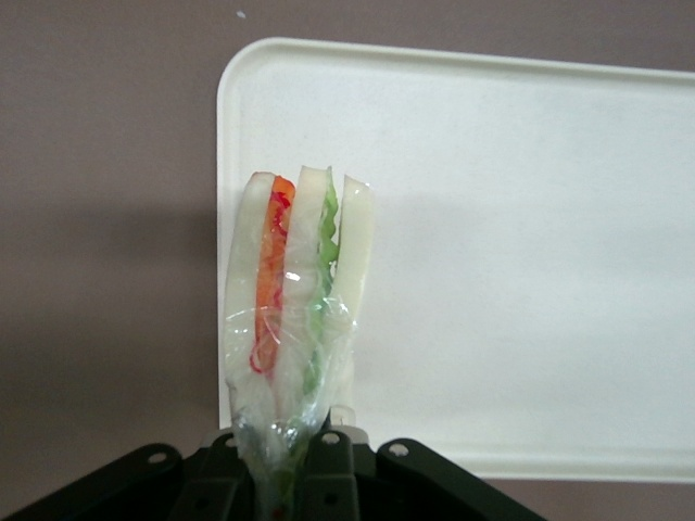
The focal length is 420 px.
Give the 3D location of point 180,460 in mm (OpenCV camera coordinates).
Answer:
(-45, 52, 111)

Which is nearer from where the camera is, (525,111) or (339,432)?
(339,432)

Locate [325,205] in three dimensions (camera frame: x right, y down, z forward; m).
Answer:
(-0.009, -0.021, 0.144)

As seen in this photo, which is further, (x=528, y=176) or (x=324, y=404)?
(x=528, y=176)

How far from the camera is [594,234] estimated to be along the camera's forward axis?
0.856 feet

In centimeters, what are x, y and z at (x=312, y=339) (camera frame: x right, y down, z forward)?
(-1.1, 2.2, 12.6)

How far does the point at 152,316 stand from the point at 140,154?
99mm

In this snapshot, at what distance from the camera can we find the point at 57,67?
0.232m

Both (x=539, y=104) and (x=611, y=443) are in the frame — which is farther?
(x=611, y=443)

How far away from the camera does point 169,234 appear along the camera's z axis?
9.97 inches

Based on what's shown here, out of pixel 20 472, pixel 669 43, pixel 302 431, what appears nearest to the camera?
pixel 302 431

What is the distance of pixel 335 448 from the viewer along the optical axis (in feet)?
0.367

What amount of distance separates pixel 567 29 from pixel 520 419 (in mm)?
243

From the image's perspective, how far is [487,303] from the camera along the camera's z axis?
26.7 centimetres

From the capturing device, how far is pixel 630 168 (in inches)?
9.98

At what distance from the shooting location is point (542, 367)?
10.95 inches

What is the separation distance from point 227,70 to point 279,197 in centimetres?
12.8

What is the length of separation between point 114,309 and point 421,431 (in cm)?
21.5

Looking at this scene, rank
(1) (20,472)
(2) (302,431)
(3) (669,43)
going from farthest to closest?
(1) (20,472) > (3) (669,43) > (2) (302,431)

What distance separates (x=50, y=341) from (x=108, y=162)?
0.120 meters

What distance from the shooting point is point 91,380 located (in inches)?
10.67

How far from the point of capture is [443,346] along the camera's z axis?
0.272 meters

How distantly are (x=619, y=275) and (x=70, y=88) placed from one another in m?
0.347
